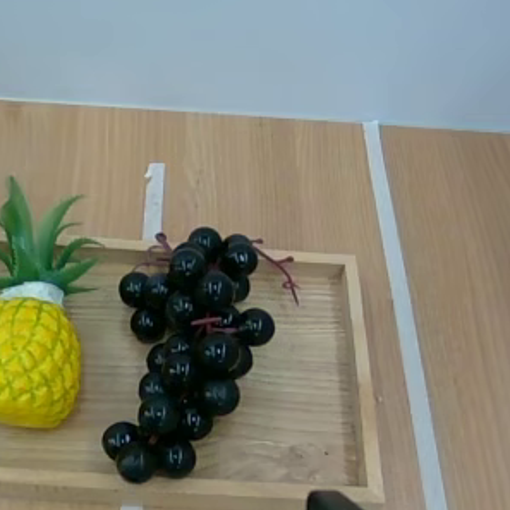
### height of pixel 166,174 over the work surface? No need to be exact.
0 mm

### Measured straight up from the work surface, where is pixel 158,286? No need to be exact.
49 mm

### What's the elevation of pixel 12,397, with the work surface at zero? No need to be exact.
56 mm

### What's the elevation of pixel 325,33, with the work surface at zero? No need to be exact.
73 mm

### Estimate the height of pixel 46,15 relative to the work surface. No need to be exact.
72 mm

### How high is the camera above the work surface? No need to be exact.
349 mm

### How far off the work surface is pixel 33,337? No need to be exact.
64 mm

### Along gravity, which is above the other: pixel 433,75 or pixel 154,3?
Pixel 154,3

